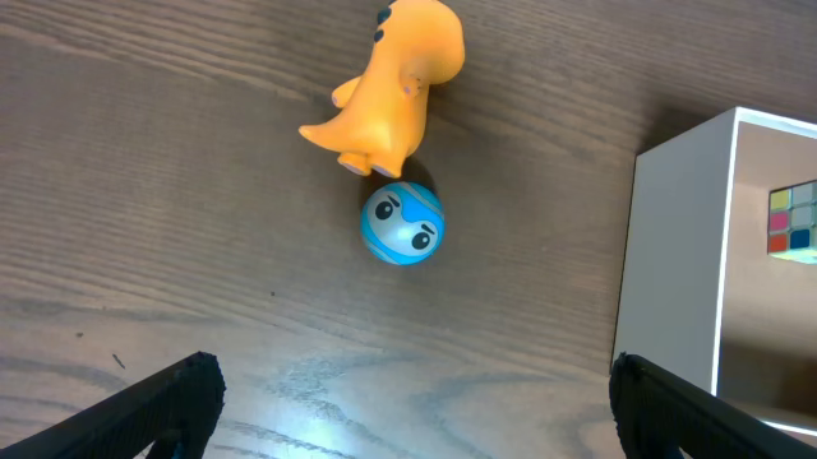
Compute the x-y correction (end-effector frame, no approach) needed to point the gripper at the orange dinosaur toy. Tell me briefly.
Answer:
Approximately 0.025 meters to the left and 0.009 meters up.
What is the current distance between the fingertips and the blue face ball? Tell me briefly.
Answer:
About 0.176 meters from the blue face ball.
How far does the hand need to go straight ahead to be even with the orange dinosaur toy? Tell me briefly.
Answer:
0.206 meters in the pointing direction.
